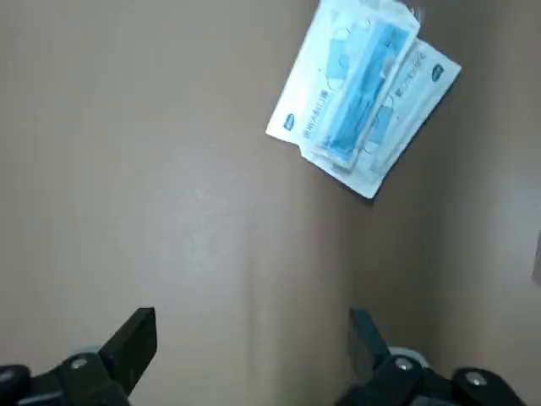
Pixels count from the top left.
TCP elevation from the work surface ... 40.2 centimetres
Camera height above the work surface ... 54.4 centimetres
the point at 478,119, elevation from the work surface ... 0.0 centimetres
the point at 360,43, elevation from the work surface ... 1.8 centimetres
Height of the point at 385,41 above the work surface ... 2.1 centimetres
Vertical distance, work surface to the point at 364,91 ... 2.2 centimetres
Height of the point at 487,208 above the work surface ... 0.0 centimetres
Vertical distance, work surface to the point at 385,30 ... 2.0 centimetres
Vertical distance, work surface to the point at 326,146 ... 1.8 centimetres
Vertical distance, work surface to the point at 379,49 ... 2.1 centimetres
